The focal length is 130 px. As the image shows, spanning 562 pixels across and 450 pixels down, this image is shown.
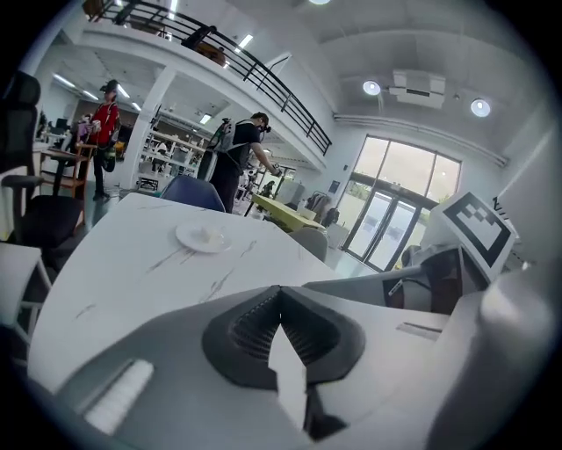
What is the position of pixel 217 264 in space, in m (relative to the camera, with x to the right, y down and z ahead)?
(-0.131, 0.087, 0.253)

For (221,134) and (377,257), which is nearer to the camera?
(221,134)

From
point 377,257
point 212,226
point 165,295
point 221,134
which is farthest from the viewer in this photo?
point 377,257

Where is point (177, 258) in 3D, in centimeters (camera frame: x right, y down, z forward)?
(-19.3, 6.9, 20.9)

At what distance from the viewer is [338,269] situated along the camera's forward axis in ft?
9.24

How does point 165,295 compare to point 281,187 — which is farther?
point 281,187

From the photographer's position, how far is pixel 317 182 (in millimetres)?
4851

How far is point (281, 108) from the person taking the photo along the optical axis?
2.83 metres

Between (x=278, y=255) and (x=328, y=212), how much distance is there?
4108mm

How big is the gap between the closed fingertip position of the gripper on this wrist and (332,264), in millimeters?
3213

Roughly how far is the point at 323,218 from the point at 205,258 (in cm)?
444.2

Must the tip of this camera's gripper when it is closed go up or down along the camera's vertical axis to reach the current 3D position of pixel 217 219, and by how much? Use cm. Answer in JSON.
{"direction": "up", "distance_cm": 6.4}

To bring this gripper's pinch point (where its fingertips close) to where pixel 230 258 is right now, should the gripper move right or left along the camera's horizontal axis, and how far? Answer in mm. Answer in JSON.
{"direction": "left", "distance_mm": 124}

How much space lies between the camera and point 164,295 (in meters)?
0.14

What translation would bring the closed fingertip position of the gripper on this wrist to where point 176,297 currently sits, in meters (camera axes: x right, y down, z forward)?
(-0.154, 0.053, 0.034)

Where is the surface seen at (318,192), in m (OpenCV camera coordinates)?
(1.357, -1.046, 4.607)

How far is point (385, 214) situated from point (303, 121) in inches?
151.18

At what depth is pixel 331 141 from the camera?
4.62 metres

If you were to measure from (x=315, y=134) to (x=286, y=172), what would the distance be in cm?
219.9

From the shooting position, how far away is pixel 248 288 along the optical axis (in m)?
0.23

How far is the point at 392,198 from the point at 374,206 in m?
0.64

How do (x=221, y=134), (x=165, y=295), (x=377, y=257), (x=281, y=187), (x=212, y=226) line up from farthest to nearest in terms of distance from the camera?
1. (x=281, y=187)
2. (x=377, y=257)
3. (x=221, y=134)
4. (x=212, y=226)
5. (x=165, y=295)

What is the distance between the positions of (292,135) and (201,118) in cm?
290.7

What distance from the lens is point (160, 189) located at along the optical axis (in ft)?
8.65

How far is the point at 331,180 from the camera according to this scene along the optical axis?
4567mm

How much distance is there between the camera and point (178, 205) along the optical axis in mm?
417
